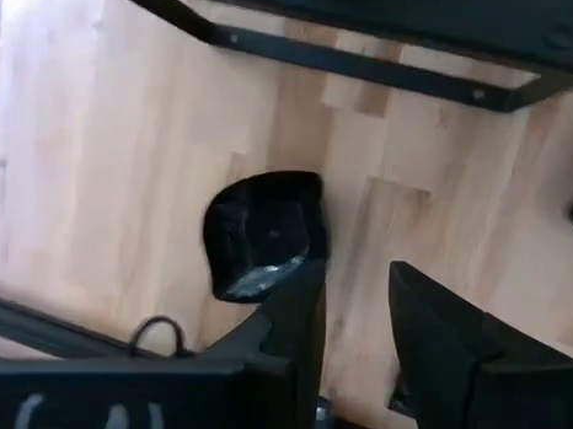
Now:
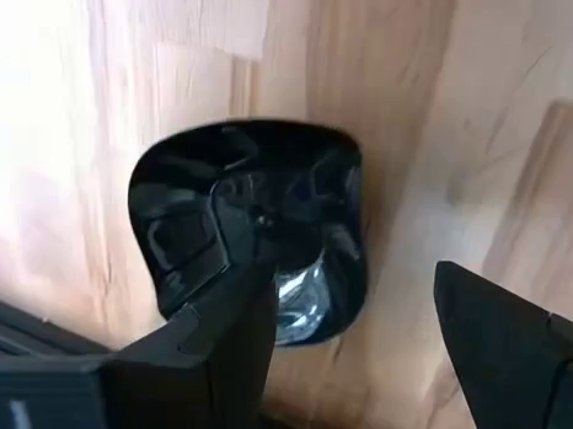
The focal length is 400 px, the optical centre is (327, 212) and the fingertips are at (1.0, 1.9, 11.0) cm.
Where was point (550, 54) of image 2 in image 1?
[366, 157]
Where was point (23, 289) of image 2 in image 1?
[56, 297]
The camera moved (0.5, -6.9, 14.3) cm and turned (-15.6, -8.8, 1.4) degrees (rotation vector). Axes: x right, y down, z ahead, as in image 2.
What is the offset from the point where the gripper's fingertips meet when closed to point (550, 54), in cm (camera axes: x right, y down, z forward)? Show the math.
In image 1: (366, 157)
Lens distortion: small
Corrected for the turn = (366, 157) rotated by (15.6, 8.8, -1.4) degrees = (433, 33)
Disparity in x = 433 - 550 = -117 px
Pixels from centre = 433 - 327 = 106 px
Depth = (focal length * move right - pixels from centre * move ahead) / disparity = (400 * 0.5 - 106 * 14.3) / (-117) = (200 - 1515.8) / (-117) = -1315.8 / (-117) = 11.2 cm
Right of the camera = (x - centre x) * depth / focal length = (550 - 327) * 11.2 / 400 = 6.2 cm
Down from the camera = (y - centre y) * depth / focal length = (54 - 212) * 11.2 / 400 = -4.4 cm
From the fingertips = (right, down, depth) - fingertips = (6.2, -4.4, 11.2) - (1.0, 1.9, 11.0) = (5.2, -6.3, 0.2) cm
Between the fingers? no
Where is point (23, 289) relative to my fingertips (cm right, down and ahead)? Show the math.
In image 1: (56, 297)
Lens distortion: small
Corrected for the turn = (56, 297) rotated by (15.6, 8.8, -1.4) degrees = (143, 189)
Disparity in x = 143 - 23 = 120 px
Pixels from centre = 143 - 327 = -184 px
Depth = (focal length * move right - pixels from centre * move ahead) / disparity = (400 * 0.5 - (-184) * 14.3) / 120 = (200 - (-2631.2)) / 120 = 2831.2 / 120 = 23.6 cm
Right of the camera ~ -18.2 cm
Down from the camera ~ 4.6 cm
From the fingertips = (right, down, depth) - fingertips = (-18.2, 4.6, 23.6) - (1.0, 1.9, 11.0) = (-19.2, 2.7, 12.6) cm
Between the fingers? no
